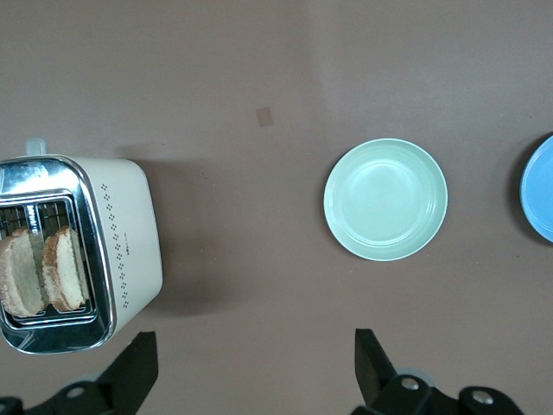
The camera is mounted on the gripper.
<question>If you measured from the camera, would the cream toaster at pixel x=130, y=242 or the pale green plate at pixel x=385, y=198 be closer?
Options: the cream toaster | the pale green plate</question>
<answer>the cream toaster</answer>
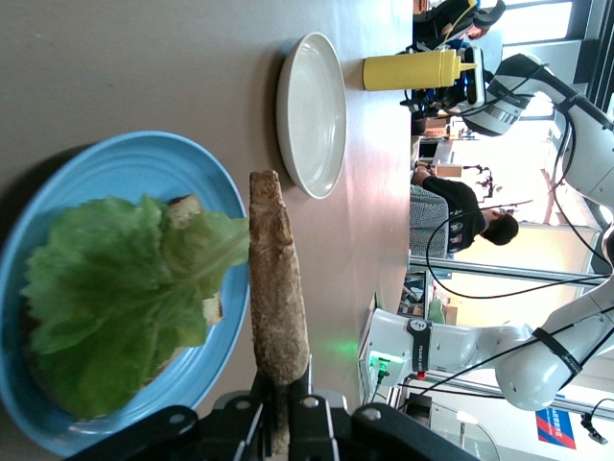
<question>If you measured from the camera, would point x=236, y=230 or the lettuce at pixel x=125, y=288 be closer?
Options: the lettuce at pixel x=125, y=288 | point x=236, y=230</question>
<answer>the lettuce at pixel x=125, y=288</answer>
